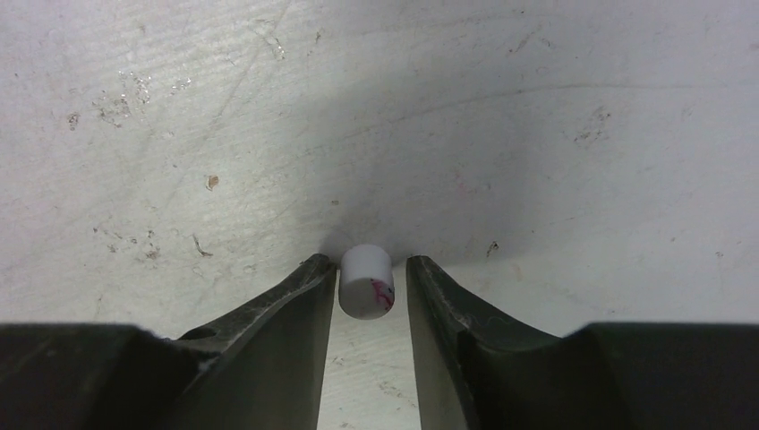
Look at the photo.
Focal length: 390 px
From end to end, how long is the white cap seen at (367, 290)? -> Best guess, 27 mm.
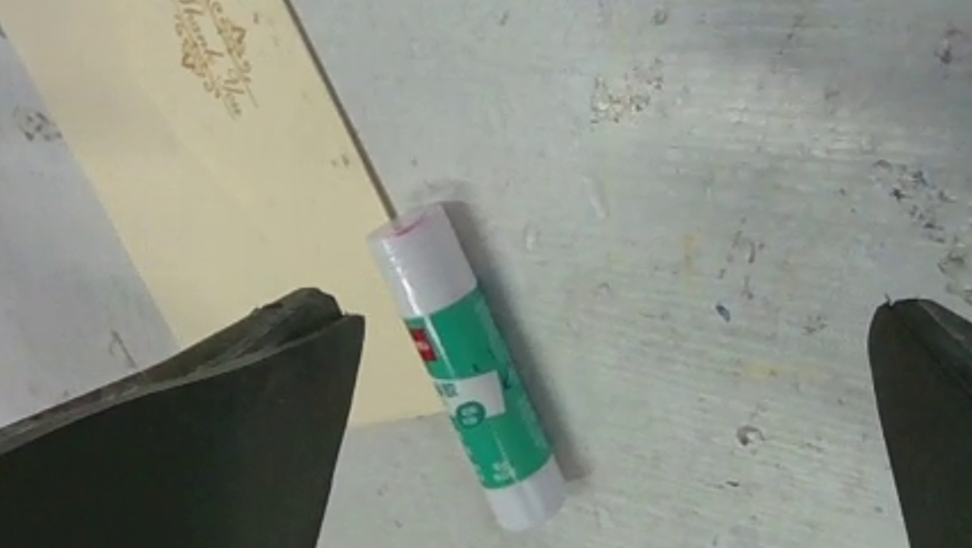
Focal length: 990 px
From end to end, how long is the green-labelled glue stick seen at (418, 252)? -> Best guess, 83 mm.
